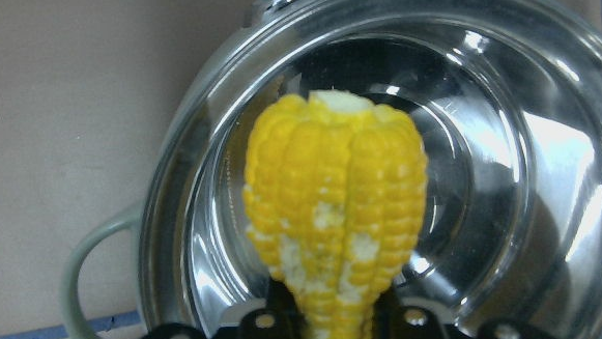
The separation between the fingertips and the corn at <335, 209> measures 4.6 cm.
